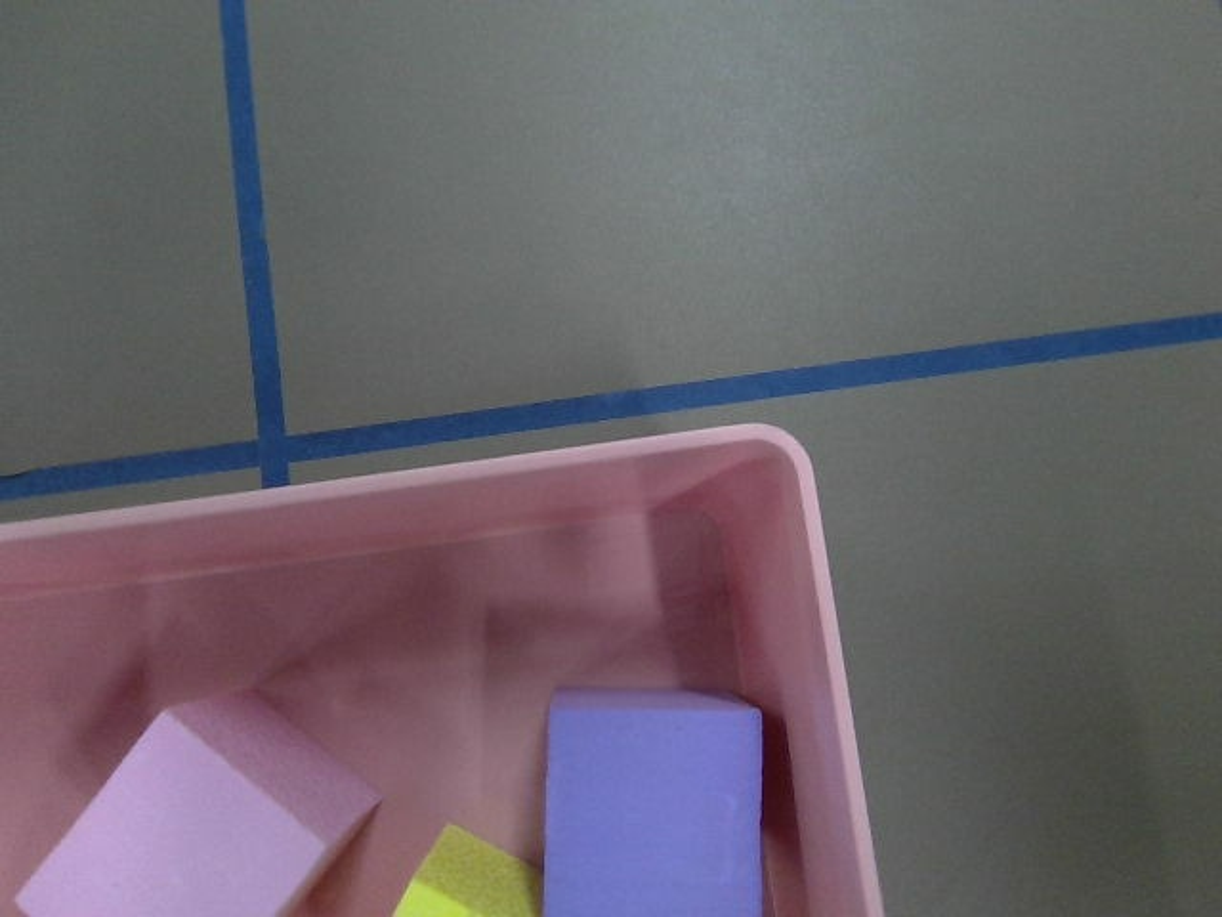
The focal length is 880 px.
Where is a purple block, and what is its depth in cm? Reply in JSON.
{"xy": [655, 772], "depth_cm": 24.4}
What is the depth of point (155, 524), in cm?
22.6
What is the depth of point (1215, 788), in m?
0.32
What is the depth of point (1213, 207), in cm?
34.6
